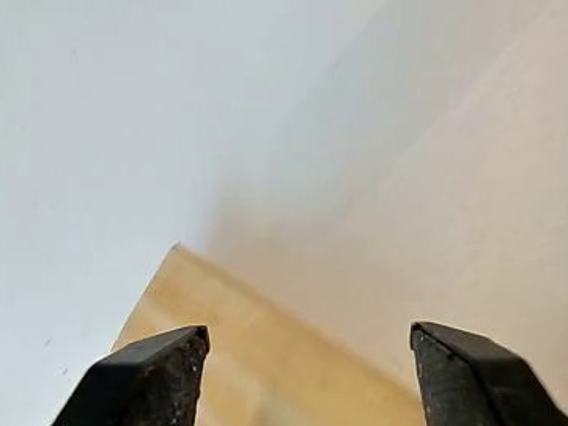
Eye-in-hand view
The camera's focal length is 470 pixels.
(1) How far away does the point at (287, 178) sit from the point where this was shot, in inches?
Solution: 6.1 in
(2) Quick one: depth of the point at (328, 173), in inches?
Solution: 5.8 in
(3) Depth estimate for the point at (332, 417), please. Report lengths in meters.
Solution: 0.106 m
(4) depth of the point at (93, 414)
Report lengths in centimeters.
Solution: 6.1 cm
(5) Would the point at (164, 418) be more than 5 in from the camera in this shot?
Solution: Nope
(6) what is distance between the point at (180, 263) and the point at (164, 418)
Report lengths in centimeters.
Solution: 9.2 cm
